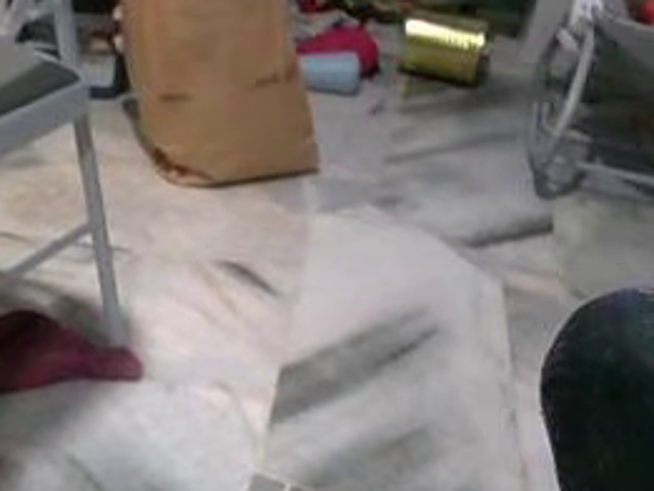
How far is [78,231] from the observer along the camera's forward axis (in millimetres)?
1173

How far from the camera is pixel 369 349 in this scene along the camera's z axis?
1.363 metres

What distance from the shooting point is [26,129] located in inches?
39.92

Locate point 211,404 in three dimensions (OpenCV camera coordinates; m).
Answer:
(-0.141, 0.195, 1.220)

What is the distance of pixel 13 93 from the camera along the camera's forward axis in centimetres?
102.1

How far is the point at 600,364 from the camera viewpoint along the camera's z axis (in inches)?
3.78

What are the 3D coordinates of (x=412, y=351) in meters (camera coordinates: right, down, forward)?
(0.110, 0.144, 1.373)

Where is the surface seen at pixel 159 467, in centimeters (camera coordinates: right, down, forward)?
(-19.0, 25.2, 111.7)

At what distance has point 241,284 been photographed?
1442 millimetres

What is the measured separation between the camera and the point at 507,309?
4.901ft

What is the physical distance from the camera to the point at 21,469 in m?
1.073

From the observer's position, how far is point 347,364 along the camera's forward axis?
1330 millimetres
